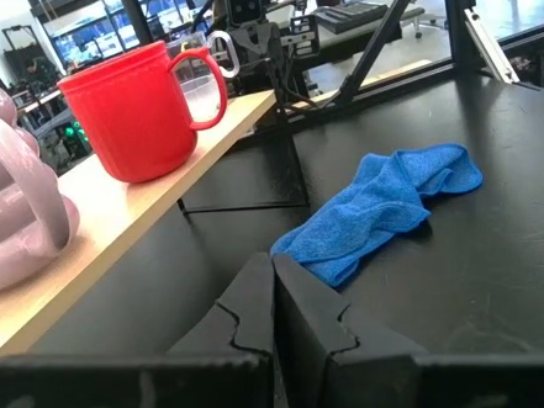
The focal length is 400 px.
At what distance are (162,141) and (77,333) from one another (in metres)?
0.26

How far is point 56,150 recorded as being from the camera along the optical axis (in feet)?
16.39

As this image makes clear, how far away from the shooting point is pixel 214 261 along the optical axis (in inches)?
18.02

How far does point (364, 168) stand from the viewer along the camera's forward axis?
49.7 centimetres

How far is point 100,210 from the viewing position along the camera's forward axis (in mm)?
292

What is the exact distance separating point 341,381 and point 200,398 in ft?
0.09

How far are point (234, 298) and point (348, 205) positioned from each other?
1.185ft

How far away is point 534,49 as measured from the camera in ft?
2.42

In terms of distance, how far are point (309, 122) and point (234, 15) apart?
0.26m

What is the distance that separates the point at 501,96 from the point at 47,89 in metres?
5.02

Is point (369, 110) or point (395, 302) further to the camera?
point (369, 110)

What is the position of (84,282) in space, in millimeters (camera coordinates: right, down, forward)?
(-108, 45, 219)

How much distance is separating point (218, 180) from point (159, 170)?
355 millimetres

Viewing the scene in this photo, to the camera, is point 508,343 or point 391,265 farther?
point 391,265

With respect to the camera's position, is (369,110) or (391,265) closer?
(391,265)

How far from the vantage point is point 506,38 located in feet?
2.53

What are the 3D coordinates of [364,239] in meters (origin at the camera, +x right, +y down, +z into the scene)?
(0.087, 0.034, 0.390)

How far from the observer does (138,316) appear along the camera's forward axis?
412 millimetres

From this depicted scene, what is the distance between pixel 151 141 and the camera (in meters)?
0.29

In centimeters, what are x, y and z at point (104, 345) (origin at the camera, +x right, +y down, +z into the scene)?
(-16.9, 14.3, 38.6)

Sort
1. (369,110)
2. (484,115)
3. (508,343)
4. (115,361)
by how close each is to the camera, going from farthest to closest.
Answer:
(369,110) > (484,115) > (508,343) > (115,361)

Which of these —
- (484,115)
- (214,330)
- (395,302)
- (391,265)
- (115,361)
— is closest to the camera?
(115,361)

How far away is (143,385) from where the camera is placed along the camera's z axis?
3.4 cm
